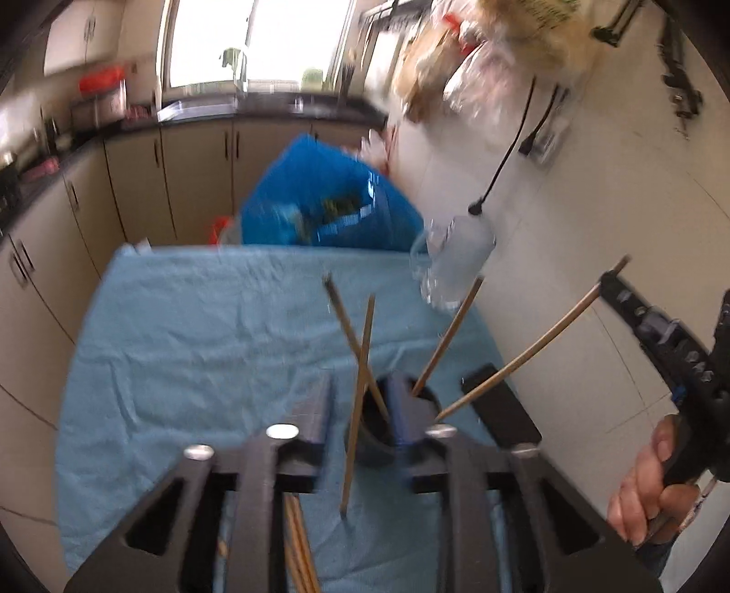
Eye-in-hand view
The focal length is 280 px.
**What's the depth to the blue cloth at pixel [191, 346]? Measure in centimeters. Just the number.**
32.7

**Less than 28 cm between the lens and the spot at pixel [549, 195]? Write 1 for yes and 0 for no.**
0

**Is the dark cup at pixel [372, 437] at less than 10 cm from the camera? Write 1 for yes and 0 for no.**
0

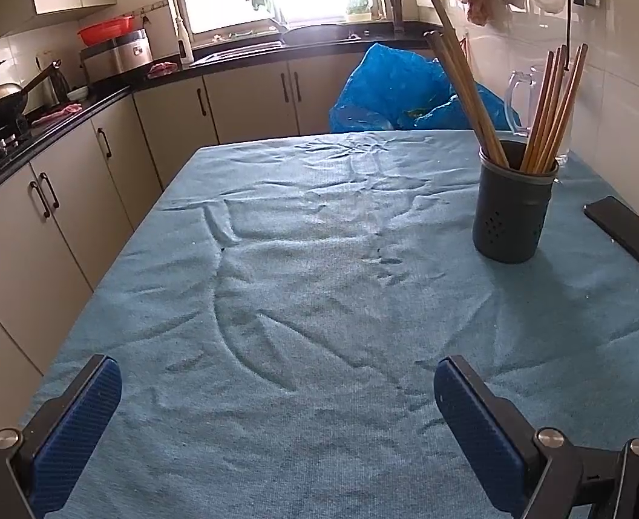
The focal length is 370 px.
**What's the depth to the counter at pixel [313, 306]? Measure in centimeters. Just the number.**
32.3

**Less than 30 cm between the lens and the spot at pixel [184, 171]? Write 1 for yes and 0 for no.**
0

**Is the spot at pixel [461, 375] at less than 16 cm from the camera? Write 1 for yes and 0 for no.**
1

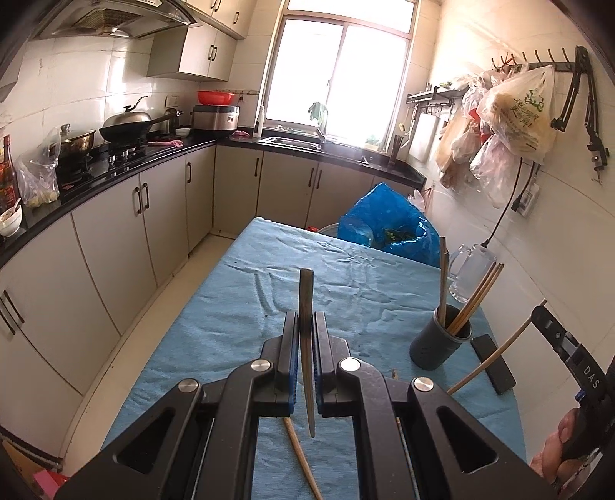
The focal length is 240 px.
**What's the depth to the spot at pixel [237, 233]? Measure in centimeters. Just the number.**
180.9

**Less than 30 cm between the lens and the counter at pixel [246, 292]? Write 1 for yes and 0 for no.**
0

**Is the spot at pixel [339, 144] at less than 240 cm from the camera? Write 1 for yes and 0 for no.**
1

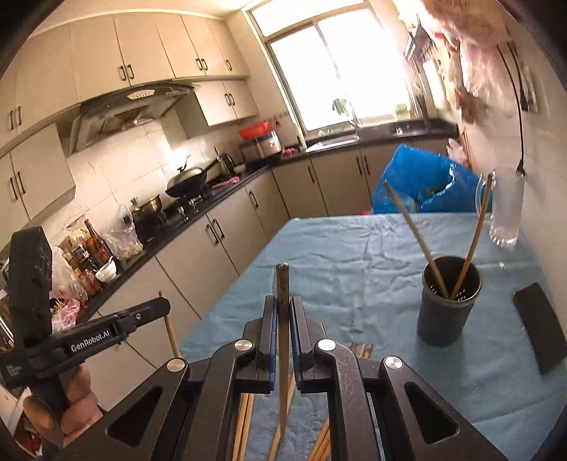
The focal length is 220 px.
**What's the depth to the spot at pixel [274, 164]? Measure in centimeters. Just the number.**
165.3

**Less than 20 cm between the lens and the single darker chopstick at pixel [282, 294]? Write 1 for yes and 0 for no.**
1

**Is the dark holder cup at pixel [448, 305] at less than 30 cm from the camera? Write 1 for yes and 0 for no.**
1

